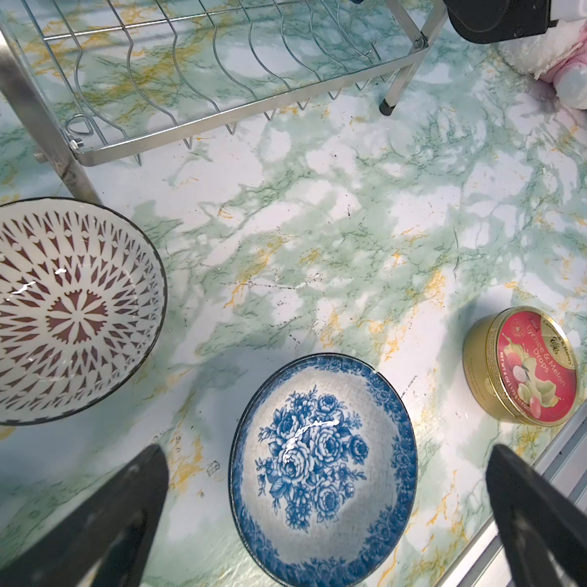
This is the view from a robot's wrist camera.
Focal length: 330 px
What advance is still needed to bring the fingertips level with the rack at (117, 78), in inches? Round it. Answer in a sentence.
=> Measured along the approach axis, the fingertips are short of the rack at (117, 78) by 11 inches.
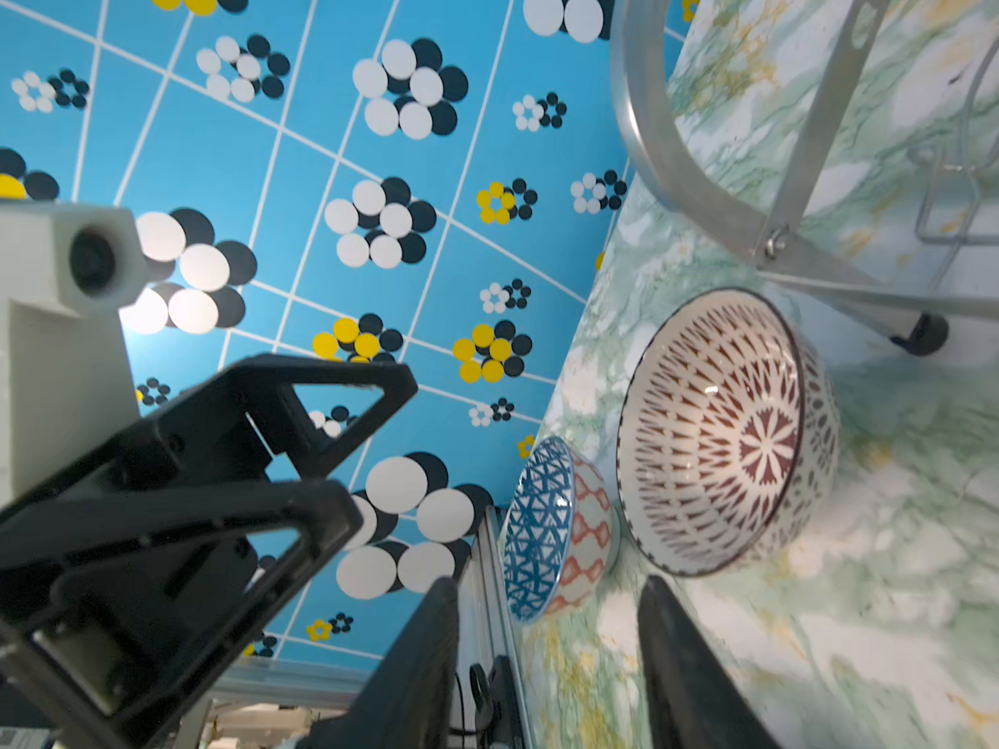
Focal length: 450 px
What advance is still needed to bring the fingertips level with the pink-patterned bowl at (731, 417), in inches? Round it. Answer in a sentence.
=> Measured along the approach axis, the fingertips are short of the pink-patterned bowl at (731, 417) by 5 inches.
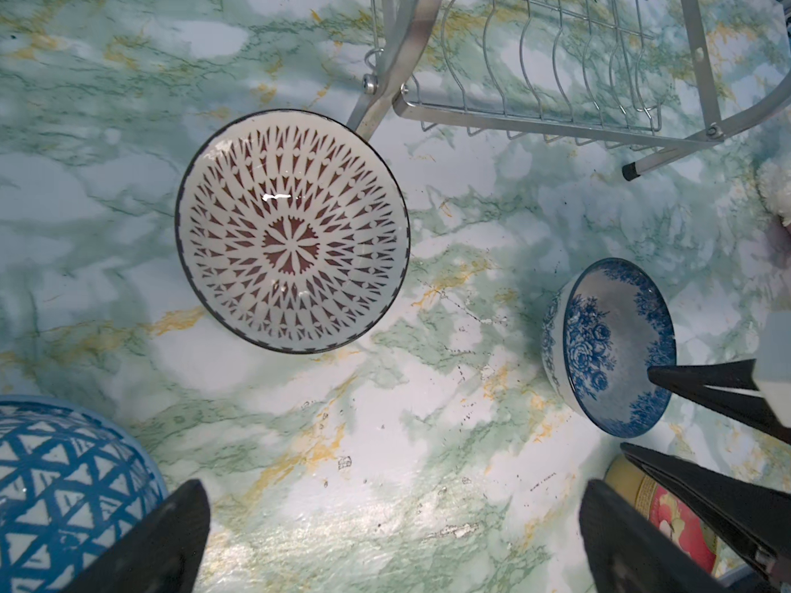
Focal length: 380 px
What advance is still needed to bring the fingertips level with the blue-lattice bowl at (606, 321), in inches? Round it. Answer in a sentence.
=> Measured along the approach axis, the fingertips are short of the blue-lattice bowl at (606, 321) by 9 inches.
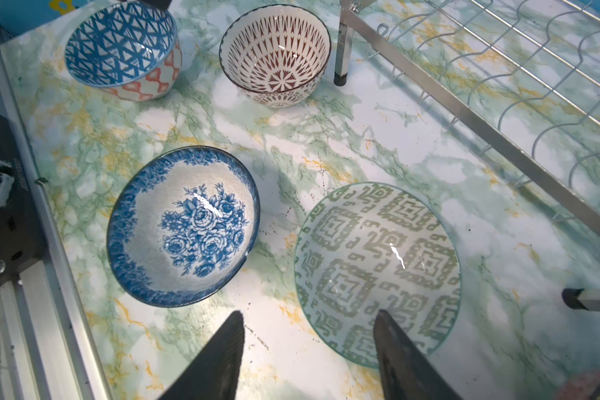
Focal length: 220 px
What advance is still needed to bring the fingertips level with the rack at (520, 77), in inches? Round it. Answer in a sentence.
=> Measured along the approach axis, the fingertips are short of the rack at (520, 77) by 10 inches.
